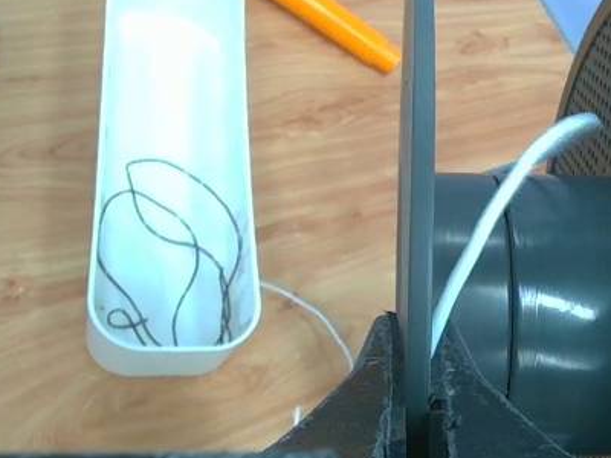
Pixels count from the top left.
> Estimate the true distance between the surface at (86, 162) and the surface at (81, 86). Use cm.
7.2 centimetres.
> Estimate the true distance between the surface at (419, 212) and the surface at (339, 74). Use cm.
59.4 centimetres.
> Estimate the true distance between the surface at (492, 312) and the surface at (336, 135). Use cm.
50.2 centimetres.
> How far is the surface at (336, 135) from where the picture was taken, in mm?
636 millimetres.
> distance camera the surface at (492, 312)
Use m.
0.146 metres.
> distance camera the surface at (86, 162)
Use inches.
21.4 inches.
